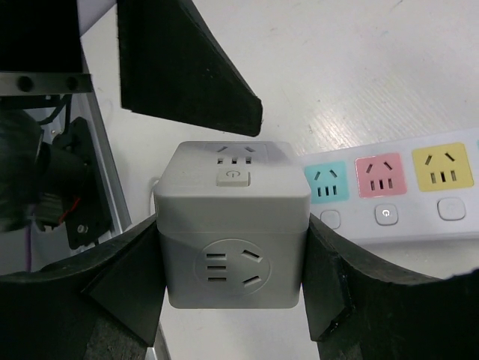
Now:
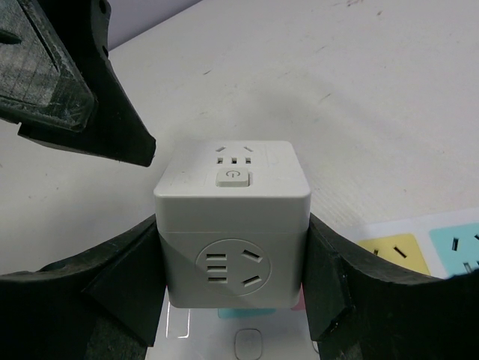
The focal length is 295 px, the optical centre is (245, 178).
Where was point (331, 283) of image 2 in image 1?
on the gripper
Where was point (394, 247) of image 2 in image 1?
[445, 153]
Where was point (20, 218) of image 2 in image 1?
[135, 135]
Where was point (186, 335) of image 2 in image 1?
hidden
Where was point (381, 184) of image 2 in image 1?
[443, 97]
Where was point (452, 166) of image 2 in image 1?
out of view
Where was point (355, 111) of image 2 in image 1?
[427, 21]
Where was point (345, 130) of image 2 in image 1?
[414, 43]
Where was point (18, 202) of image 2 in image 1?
[129, 122]
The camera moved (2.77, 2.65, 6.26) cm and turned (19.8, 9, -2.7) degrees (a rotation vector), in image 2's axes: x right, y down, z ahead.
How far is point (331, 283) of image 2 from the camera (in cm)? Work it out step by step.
Match in image 1: it moves with the camera, so can't triangulate
Depth by eye ≈ 8.5 cm
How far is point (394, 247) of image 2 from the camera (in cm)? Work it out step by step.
Match in image 1: (445, 153)
Lens distortion: small
Corrected for the turn = (445, 153) rotated by (-19.8, -9, 2.7) degrees = (387, 263)
Disparity in y = 263 - 247 = 16 px
Pixels from centre = 263 - 178 = 85 px
Depth = (focal length * move down - pixels from centre * move ahead) / disparity = (295 * 2.65 - 85 * 6.26) / 16 = (781.75 - 532.1) / 16 = 249.65 / 16 = 15.6 cm
